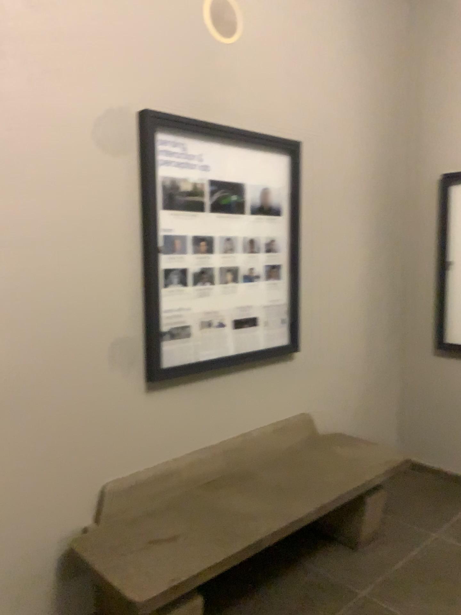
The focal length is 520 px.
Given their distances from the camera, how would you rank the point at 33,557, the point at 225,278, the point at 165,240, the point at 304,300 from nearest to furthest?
the point at 33,557 → the point at 165,240 → the point at 225,278 → the point at 304,300

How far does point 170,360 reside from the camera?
2307 millimetres

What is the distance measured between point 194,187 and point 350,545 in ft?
6.40

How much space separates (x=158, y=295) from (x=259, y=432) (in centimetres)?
96

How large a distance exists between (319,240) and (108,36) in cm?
155

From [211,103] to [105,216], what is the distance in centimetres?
78

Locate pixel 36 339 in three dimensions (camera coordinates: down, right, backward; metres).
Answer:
(0.14, -0.71, -1.89)

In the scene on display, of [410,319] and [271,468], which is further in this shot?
[410,319]

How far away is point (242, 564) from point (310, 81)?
2.54 meters

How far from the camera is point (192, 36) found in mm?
2289

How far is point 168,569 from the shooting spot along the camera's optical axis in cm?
175

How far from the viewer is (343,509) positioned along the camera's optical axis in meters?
2.73

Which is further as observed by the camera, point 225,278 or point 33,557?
point 225,278

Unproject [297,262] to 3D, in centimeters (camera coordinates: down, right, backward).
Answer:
(-22, 38, -286)

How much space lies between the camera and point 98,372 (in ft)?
6.79

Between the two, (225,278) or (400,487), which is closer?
(225,278)

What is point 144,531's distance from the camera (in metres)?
1.98

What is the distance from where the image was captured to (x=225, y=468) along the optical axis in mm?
2502

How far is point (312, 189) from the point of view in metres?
2.91

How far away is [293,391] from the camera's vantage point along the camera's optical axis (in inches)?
115

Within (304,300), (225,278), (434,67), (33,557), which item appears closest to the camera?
(33,557)

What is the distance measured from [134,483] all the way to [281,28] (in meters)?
2.32

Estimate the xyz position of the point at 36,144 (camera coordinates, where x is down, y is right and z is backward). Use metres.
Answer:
(-0.56, -0.69, -1.84)
